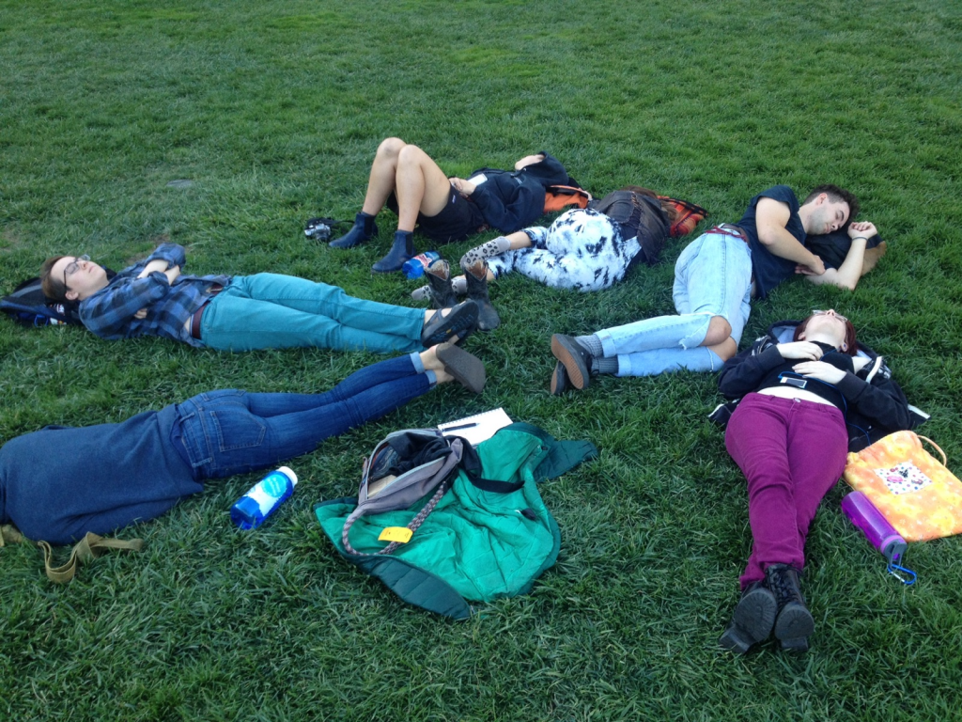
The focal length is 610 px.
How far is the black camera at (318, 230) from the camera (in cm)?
555.1
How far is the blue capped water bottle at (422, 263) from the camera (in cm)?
499.6
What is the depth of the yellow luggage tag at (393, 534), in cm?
289.1
